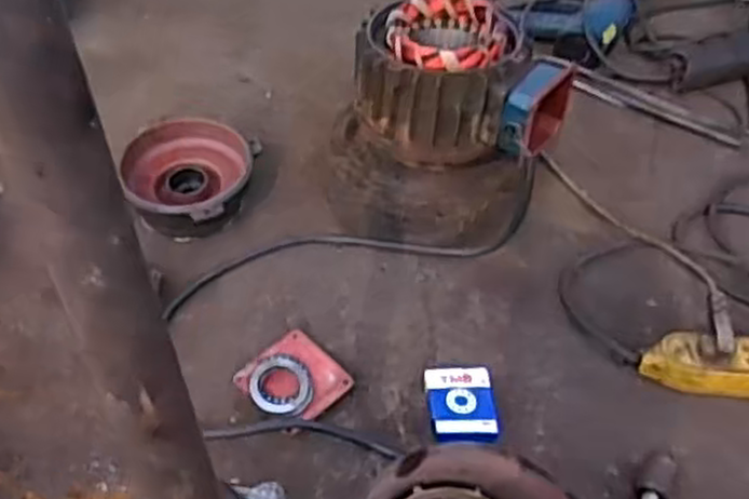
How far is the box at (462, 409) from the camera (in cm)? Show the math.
Edges: (426, 405), (497, 405)
True size ≈ 7.4 cm
Apparent size = 497 - 426 = 71 px
Focal length ≈ 810 px
Distance from the camera = focal length · true size / apparent size = 810 · 7.4 / 71 = 84.4 cm
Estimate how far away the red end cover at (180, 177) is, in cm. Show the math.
Edges: (118, 171), (253, 171)
True size ≈ 17.7 cm
Apparent size = 253 - 118 = 135 px
Distance from the camera = focal length · true size / apparent size = 810 · 17.7 / 135 = 106.2 cm
